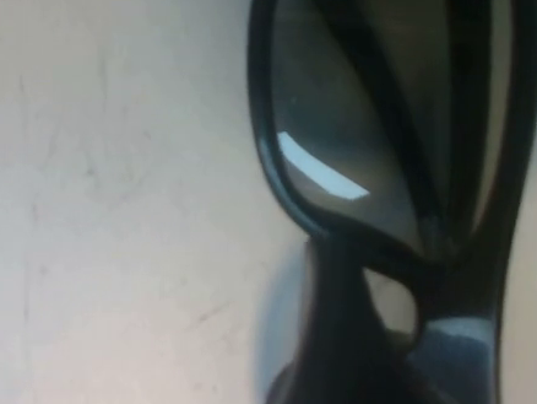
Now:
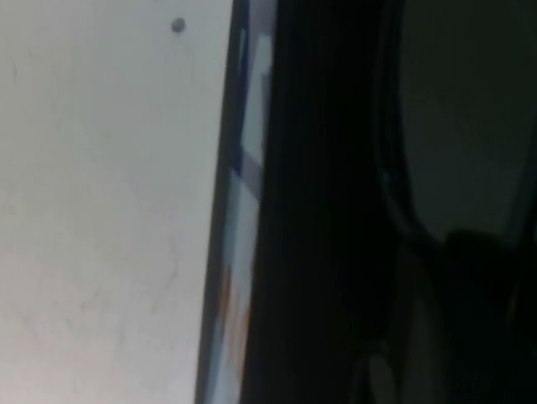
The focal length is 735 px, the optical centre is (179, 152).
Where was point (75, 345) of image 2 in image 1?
out of view
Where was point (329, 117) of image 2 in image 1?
out of view
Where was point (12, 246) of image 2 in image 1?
out of view
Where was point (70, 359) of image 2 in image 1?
out of view
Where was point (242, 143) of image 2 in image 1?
out of view
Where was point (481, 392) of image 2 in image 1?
on the gripper
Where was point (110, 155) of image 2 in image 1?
out of view
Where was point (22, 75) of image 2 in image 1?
out of view
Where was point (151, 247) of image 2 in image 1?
out of view
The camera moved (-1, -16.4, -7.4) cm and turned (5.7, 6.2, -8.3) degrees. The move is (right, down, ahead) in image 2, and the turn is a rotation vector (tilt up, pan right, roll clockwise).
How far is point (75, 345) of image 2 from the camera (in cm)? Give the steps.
Same point in image 1: out of view, so can't triangulate
Depth by eye ≈ 18.6 cm
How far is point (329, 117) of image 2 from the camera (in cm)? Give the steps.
Same point in image 1: out of view, so can't triangulate
Depth by eye ≈ 16.7 cm
